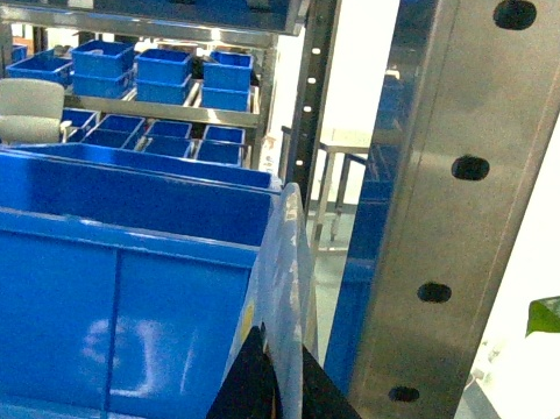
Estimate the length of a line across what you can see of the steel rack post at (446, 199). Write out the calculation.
True size ≈ 4.9 cm
Opposite edges: (395, 186), (521, 218)
Size in pixels = √((521 − 395)² + (218 − 186)²) = 130 px
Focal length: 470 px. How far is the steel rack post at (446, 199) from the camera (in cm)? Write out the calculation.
Distance = focal length × true size / size in pixels = 470 × 4.9 / 130 = 17.7 cm
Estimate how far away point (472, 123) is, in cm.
16.5
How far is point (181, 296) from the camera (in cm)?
35.8
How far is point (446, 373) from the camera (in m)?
0.192
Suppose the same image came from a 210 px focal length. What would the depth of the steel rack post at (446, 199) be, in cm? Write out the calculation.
Distance = focal length × true size / size in pixels = 210 × 4.9 / 130 = 7.9 cm
